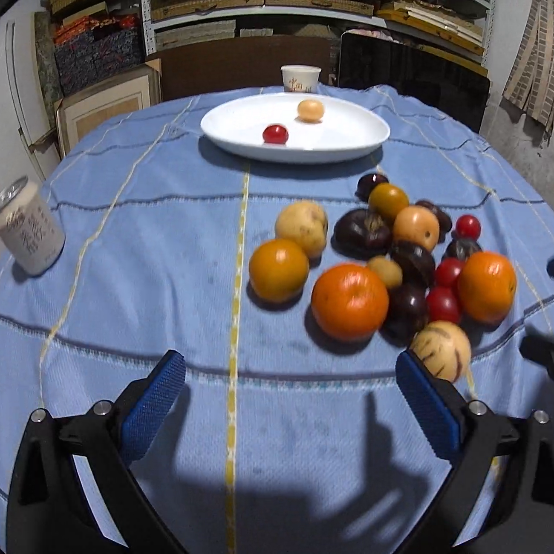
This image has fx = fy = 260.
Input: Looking at the picture, is the cherry tomato seen at <467, 226> down or up from the paper cup? Just say which.
Output: down
Input: Getting the cherry tomato seen at <467, 226> to the orange fruit seen at <349, 302> means moving it which way on screen, right or left?
Output: left
Input: quick one: does the paper cup move right or left to get to the cherry tomato seen at <467, 226>?
Output: right
